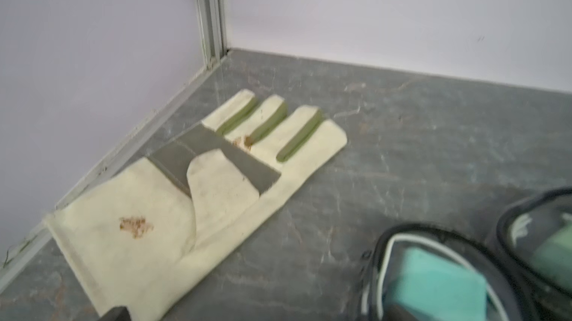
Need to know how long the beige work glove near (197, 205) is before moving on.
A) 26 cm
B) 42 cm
A
